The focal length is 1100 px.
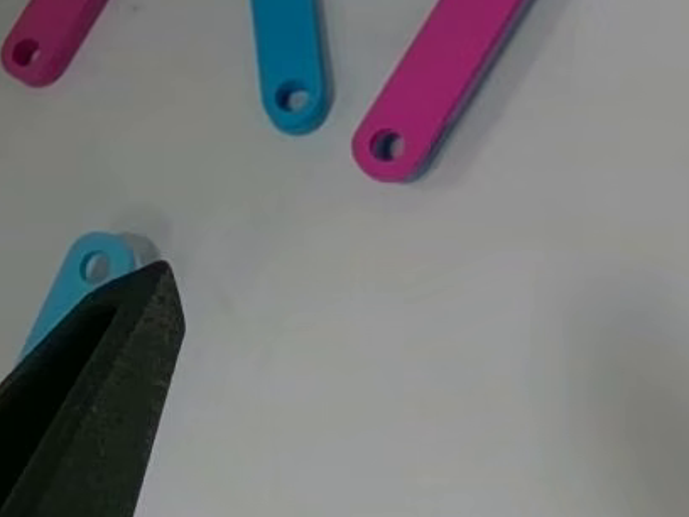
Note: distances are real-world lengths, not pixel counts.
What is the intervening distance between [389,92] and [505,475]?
0.349 feet

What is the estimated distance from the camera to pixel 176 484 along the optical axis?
301mm

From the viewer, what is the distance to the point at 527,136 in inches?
11.75

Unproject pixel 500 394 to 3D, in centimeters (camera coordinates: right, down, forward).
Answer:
(4.1, 3.5, 27.9)

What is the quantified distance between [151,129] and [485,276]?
0.111 meters

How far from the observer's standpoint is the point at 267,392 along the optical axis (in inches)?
11.81

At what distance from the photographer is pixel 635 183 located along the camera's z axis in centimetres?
28.5

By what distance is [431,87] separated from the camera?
29.7 centimetres

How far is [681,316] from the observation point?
0.270 meters

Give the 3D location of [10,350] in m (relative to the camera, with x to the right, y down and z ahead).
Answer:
(-0.093, 0.027, 0.329)

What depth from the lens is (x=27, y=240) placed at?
0.337 m

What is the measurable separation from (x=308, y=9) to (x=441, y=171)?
62mm

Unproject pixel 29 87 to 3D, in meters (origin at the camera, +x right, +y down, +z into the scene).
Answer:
(-0.092, -0.051, 0.353)

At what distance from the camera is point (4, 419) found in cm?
9.9

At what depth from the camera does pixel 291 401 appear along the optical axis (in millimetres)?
297

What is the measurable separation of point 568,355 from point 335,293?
6.6cm
